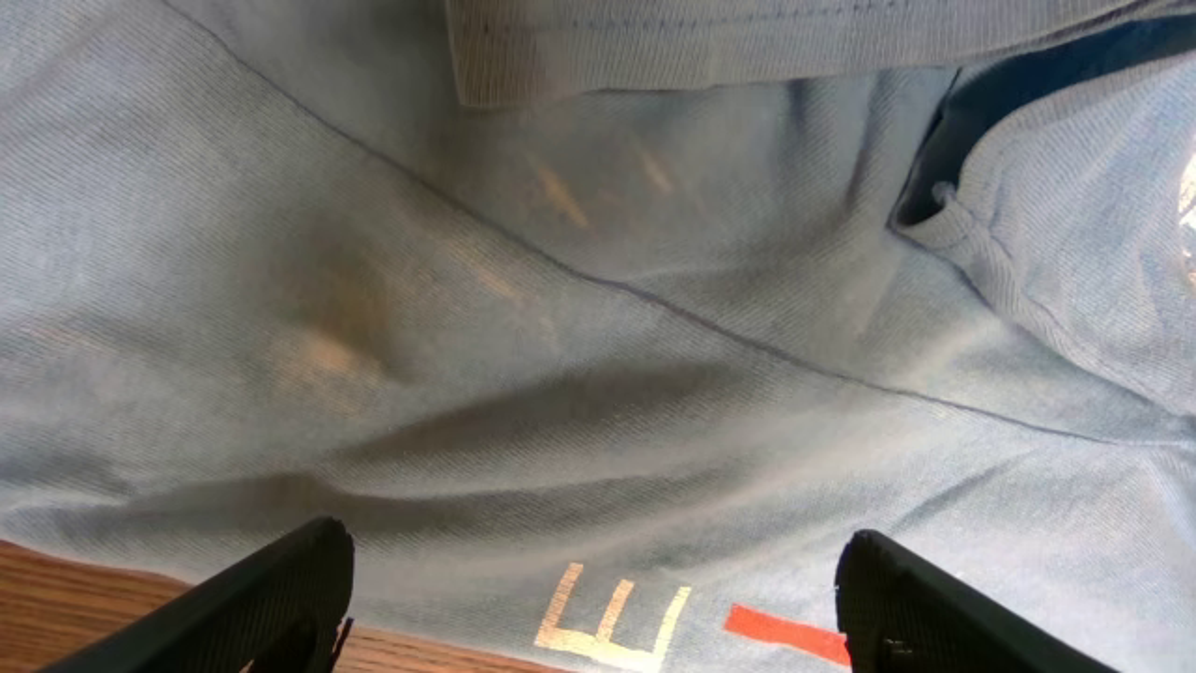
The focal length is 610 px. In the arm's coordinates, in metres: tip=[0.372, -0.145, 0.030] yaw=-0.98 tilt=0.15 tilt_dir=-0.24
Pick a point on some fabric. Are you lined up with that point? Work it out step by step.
Fabric: at (557, 335)
Where the gripper would land: (577, 441)
Error right in the image ~ -0.004 m
Error up in the image ~ 0.024 m
Image right, in the arm's axes = (cos(yaw), sin(yaw)) = (cos(-0.98), sin(-0.98)) = (0.557, -0.830)
Image up, in the arm's axes = (-sin(yaw), cos(yaw)) = (0.830, 0.557)
Move = error right * image right + error up * image up = -0.004 * (0.557, -0.830) + 0.024 * (0.830, 0.557) = (0.018, 0.017) m
Goal = tip + move = (0.372, -0.145) + (0.018, 0.017) = (0.390, -0.128) m
Distance to move = sqrt(0.018**2 + 0.017**2) = 0.025 m
Lined up (within 0.02 m)? 0.025 >= 0.02, so no
